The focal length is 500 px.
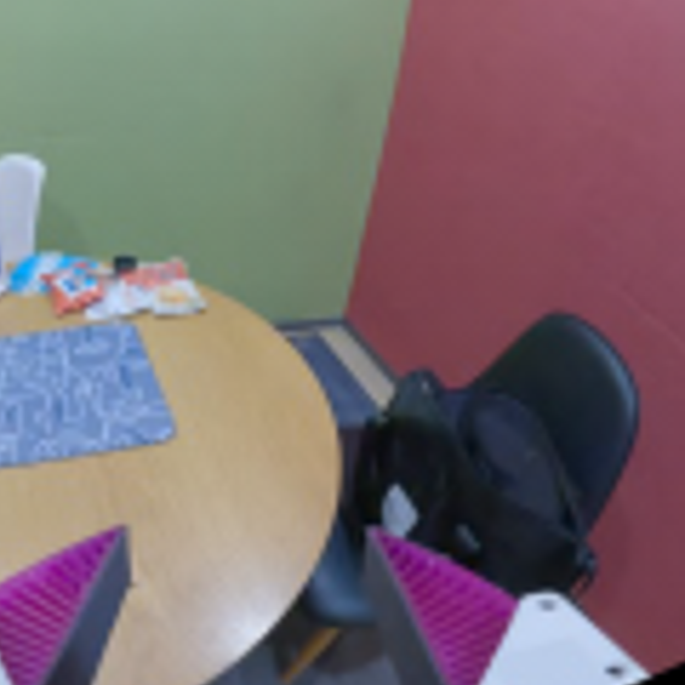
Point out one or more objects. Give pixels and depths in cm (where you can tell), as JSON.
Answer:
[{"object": "black office chair", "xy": [567, 402], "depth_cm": 85.7}, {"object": "tall white container", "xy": [14, 219], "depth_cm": 96.3}, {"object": "side wall", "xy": [665, 117]}, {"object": "dark bag", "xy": [459, 476], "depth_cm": 62.1}, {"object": "grey-blue patterned mat", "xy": [48, 402], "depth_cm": 51.3}]

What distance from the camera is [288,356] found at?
2.327 ft

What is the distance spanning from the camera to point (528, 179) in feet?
4.293

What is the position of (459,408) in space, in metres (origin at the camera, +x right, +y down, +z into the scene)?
(0.211, 0.113, 0.867)

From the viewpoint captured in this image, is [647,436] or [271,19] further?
[271,19]

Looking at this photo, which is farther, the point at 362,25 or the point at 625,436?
the point at 362,25

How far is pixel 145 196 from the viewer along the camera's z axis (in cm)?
147.3

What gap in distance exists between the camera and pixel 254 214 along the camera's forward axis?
5.643ft

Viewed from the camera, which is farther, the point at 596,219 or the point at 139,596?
the point at 596,219

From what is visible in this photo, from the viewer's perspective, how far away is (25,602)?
8.9 centimetres

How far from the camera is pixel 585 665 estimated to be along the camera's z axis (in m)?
0.075

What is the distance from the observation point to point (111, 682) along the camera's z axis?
0.947 feet

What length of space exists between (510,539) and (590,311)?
0.839 m

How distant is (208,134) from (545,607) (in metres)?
1.617

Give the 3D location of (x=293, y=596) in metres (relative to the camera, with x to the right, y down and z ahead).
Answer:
(-0.035, 0.227, 0.407)

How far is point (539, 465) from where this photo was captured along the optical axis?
28.79 inches

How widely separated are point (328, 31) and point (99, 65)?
2.484 ft

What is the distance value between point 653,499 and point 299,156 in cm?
155.0
